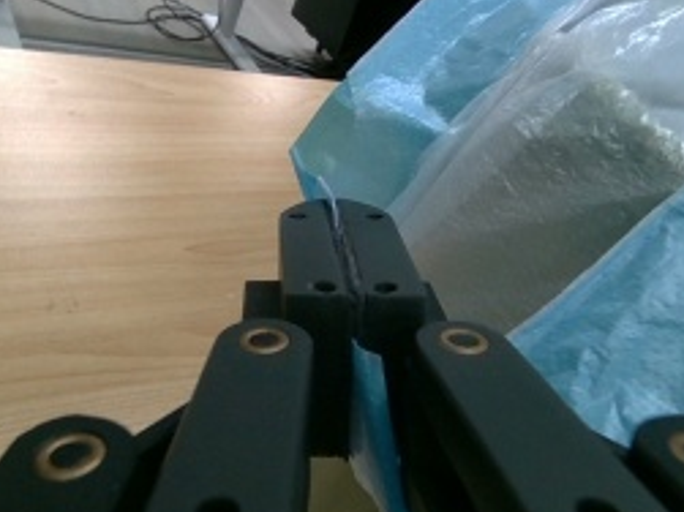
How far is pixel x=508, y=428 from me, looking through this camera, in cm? Pixel x=508, y=428 sits about 6.1 centimetres away.
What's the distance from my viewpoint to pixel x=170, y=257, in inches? That's 12.4 inches.
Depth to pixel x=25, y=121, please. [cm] It's 34.7 centimetres away.
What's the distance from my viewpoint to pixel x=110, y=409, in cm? Estimated at 23.7 centimetres.
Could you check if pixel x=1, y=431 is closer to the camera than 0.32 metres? Yes.
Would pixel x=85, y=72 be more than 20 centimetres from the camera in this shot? Yes.
